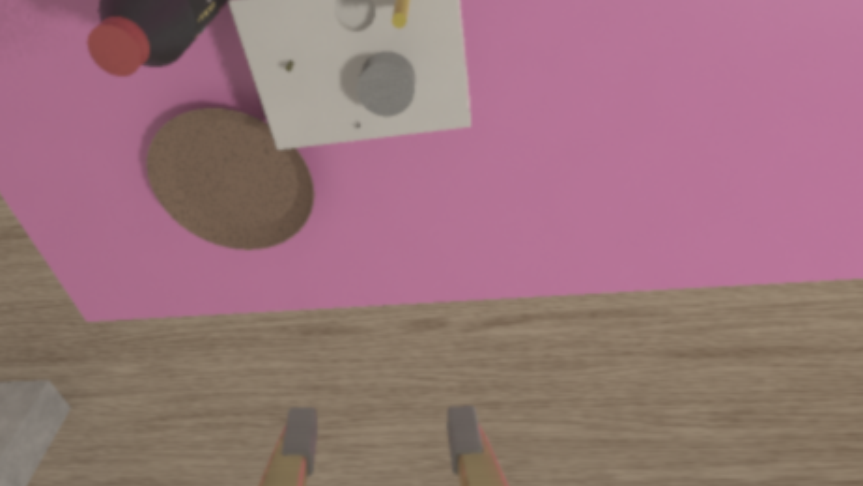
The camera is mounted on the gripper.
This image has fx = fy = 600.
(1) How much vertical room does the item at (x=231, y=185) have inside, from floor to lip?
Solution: ~1.4 cm
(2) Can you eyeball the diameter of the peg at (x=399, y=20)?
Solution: ~0.9 cm
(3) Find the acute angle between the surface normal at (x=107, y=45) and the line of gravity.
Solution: ~0 degrees
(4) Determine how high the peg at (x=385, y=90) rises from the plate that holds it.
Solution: ~2.0 cm
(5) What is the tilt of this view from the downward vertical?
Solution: ~39 degrees
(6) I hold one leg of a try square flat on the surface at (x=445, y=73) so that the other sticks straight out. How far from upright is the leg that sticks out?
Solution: ~0 degrees
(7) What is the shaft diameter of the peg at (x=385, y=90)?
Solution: ~3.9 cm
